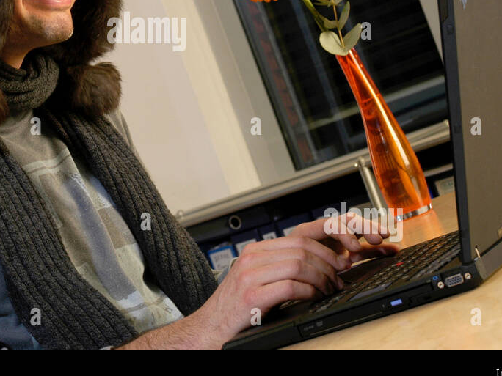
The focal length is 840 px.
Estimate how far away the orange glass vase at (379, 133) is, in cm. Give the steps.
Endpoints: (352, 49), (413, 217)
True span ≈ 33.6 cm
Span in pixels = sqrt((413 - 352)^2 + (217 - 49)^2) = 179 px
Distance = focal length * true span / span in pixels = 840 * 33.6 / 179 = 157.7 cm
